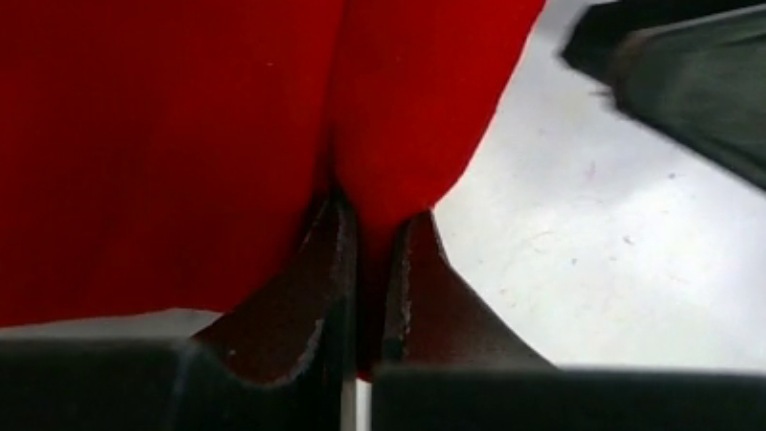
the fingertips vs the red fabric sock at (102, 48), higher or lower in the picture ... Lower
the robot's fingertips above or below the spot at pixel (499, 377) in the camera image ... Above
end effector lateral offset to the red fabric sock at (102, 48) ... Left 4.3 cm
